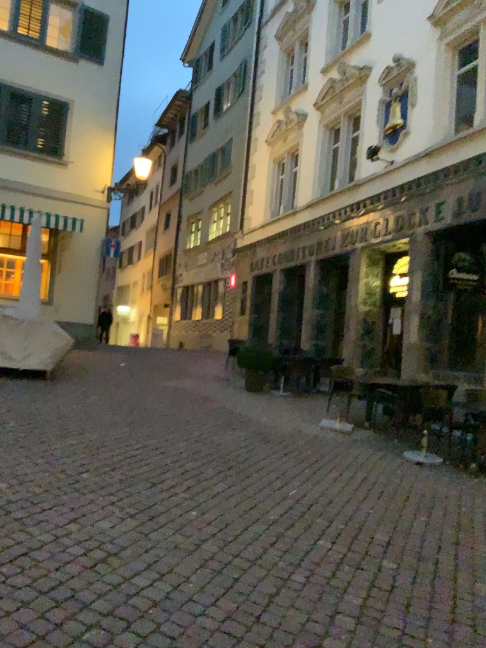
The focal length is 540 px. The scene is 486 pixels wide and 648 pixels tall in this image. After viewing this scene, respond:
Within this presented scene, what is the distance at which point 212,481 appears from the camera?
441 cm

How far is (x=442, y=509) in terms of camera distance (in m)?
4.44

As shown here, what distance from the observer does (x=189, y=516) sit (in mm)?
3592

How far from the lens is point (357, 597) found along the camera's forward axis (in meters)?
2.83

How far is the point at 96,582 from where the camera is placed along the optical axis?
8.51 ft

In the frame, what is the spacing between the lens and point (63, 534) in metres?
3.04

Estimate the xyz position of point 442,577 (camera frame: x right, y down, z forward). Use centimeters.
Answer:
(122, 158, 327)

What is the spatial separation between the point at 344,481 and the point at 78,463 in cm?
228

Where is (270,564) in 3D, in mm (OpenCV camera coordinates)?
(164, 1413, 3074)

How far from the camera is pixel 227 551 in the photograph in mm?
3154

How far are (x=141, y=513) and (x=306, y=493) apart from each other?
1.46m

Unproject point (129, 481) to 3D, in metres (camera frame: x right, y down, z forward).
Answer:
(-0.86, 1.24, 4.08)

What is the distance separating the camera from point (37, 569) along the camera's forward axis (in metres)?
2.61

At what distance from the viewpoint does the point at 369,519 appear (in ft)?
13.1
